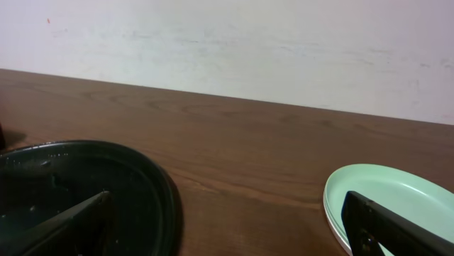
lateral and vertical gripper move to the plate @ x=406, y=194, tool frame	Right 25.6 cm, down 15.0 cm.
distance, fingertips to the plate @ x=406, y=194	34.9 cm.
